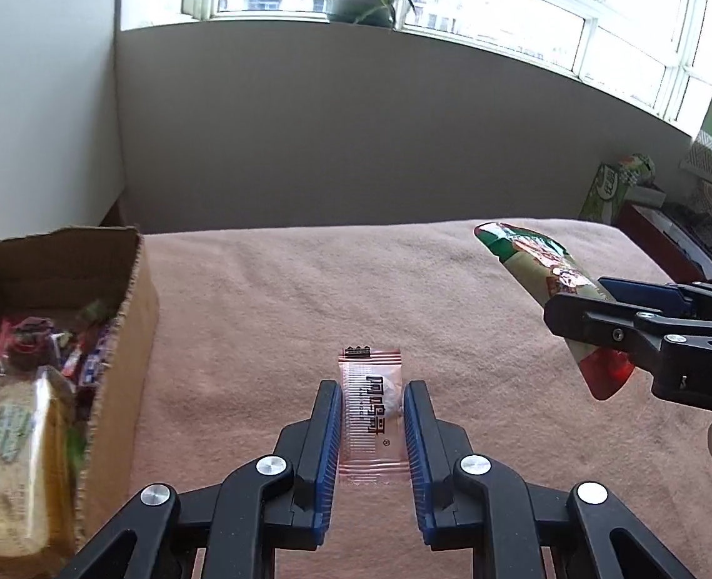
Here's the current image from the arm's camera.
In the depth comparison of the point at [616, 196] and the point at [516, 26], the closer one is the point at [616, 196].
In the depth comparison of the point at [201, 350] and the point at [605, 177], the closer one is the point at [201, 350].
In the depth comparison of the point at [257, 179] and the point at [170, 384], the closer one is the point at [170, 384].
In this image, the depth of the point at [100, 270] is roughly 22cm.
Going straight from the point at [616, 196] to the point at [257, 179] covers 85cm.
